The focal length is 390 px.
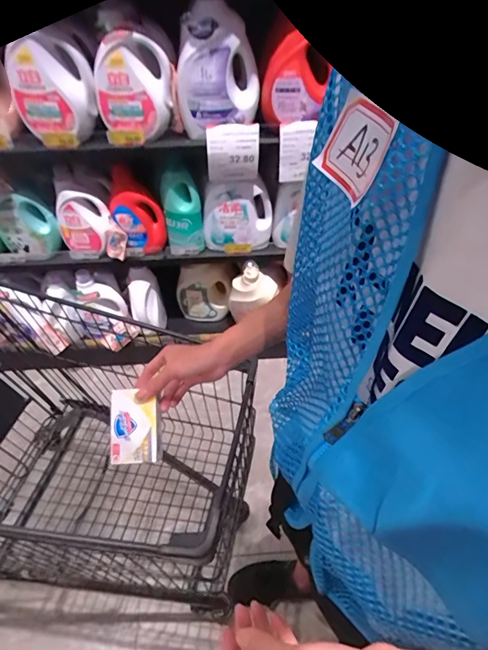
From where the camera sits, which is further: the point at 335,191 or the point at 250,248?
the point at 250,248

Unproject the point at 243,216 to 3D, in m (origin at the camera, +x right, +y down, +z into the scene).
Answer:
(-0.004, -0.373, 1.359)

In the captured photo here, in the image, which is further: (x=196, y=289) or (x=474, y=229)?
(x=196, y=289)

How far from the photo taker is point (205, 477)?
91.5 cm

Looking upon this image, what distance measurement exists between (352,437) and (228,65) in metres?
1.098

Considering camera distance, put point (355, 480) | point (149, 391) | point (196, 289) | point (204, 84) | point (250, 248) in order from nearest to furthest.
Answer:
point (355, 480) < point (149, 391) < point (204, 84) < point (250, 248) < point (196, 289)

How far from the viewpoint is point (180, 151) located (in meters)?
1.190

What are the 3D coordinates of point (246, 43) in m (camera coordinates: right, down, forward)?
(0.005, -0.727, 1.033)

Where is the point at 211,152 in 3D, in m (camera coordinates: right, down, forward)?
(-0.094, -0.502, 1.155)

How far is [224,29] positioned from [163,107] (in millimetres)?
247

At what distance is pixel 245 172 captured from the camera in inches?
48.31

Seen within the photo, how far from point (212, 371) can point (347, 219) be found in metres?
0.300

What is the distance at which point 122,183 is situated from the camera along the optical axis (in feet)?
4.279

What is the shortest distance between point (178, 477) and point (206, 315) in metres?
0.978

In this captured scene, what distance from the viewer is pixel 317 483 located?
0.298m

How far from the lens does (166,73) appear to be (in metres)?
1.046

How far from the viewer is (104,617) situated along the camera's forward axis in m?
1.162

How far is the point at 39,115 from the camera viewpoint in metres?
1.055

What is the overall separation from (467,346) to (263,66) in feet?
4.235

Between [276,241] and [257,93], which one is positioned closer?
[257,93]

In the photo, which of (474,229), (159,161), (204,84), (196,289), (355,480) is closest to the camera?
(474,229)

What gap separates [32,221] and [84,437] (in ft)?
2.678

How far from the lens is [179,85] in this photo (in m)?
1.079
